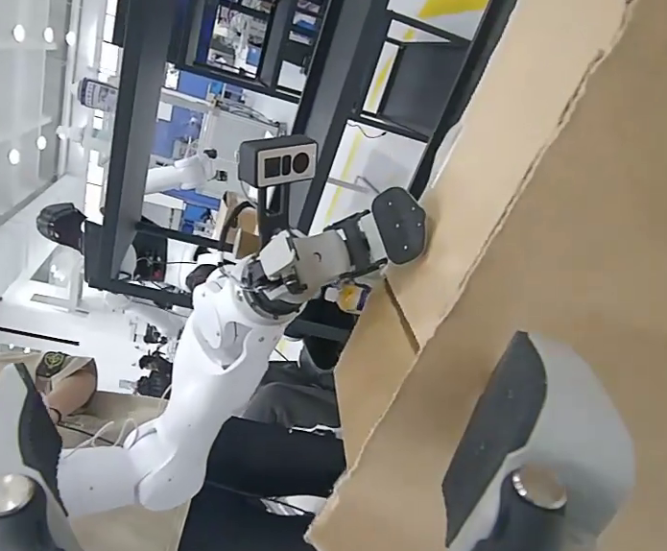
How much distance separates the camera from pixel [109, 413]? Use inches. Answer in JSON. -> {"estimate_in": 35.8}
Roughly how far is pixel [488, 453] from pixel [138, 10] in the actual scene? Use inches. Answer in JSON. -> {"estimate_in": 30.5}
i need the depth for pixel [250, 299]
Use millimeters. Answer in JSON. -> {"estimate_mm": 447}
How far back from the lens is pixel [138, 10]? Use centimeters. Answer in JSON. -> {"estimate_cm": 66.3}
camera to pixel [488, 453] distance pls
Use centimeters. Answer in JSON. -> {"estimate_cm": 8.4}
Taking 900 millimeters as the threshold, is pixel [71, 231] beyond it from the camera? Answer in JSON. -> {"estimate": true}
